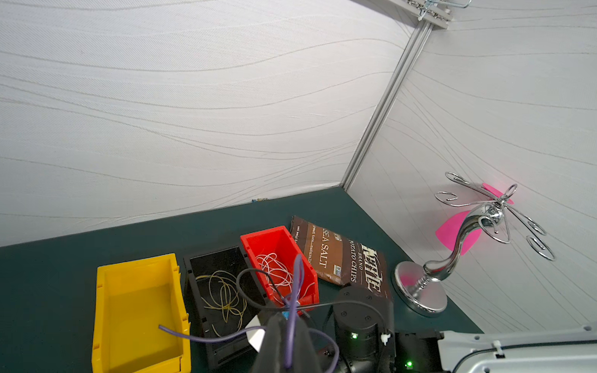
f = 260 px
(1) In this picture, how far from the camera is the spot at column 69, row 365?
Solution: About 36.3 cm.
(2) The spot at column 387, row 42 to the spot at column 208, row 349, how far?
Solution: Just about 79.6 cm.
(3) Can you tell how far the spot at column 40, row 7 is from the camera?
Solution: Close to 32.3 cm.
(4) distance from camera to the spot at column 208, row 349?
Solution: 39.1 cm, roughly.
(5) The spot at column 589, row 338 is how far from the camera?
Solution: It's 25.6 cm away.
(6) What's the straight distance from the spot at column 589, row 338 over to the spot at column 40, row 7?
Solution: It's about 71.7 cm.
(7) Any idea how far the spot at column 250, row 20 is from the spot at column 366, row 80?
Solution: ~41.0 cm
(8) Which one is closer to the lens, the spot at column 250, row 20 or the spot at column 387, row 42, in this image?
Solution: The spot at column 250, row 20 is nearer the lens.
